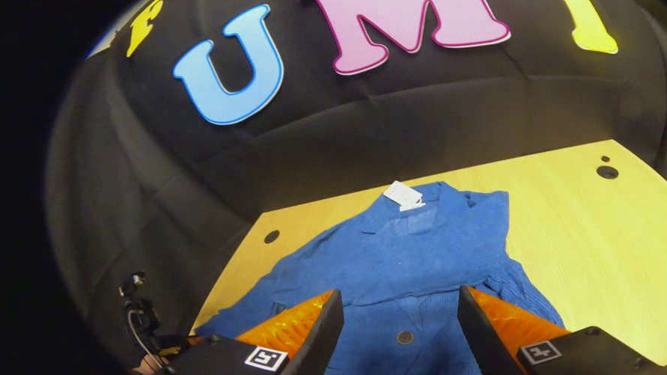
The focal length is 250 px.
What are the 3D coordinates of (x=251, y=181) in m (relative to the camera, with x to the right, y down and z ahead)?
(-0.285, -0.025, 0.793)

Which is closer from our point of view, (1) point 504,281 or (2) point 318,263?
(1) point 504,281

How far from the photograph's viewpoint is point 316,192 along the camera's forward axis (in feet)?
2.430

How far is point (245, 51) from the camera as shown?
1.654 feet

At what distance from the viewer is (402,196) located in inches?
20.80

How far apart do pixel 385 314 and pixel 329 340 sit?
221 mm

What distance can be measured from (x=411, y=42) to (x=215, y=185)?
839 mm

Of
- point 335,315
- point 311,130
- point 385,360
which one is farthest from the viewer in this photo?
point 311,130

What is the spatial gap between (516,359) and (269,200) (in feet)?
2.732

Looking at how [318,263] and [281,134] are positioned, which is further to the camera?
[281,134]

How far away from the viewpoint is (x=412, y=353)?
0.216 meters

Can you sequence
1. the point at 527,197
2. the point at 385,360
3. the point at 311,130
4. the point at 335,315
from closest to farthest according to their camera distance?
1. the point at 335,315
2. the point at 385,360
3. the point at 527,197
4. the point at 311,130

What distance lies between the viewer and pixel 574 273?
0.569 feet

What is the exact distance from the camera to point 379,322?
0.283m

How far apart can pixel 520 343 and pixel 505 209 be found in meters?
0.367

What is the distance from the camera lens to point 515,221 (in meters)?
0.319

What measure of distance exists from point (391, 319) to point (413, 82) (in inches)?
20.06

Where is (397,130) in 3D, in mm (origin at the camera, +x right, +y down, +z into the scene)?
(147, -155, 539)

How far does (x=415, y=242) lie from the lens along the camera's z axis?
1.287 ft

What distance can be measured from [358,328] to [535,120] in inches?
23.93

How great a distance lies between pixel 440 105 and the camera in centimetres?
46.5

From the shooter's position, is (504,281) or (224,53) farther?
(224,53)

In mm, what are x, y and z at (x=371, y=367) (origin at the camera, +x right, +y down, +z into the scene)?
(30, 258, 222)
